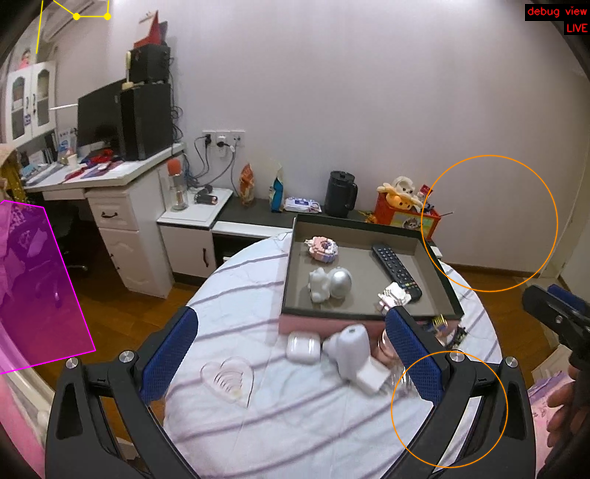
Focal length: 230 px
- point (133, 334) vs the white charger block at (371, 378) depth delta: 68.8 centimetres
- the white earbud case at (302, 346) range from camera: 26.7 centimetres
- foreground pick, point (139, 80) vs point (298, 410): point (298, 410)
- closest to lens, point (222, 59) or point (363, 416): point (363, 416)
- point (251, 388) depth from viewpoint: 22.6 centimetres
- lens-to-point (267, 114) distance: 103.4 centimetres
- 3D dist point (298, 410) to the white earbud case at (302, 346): 8.4 centimetres
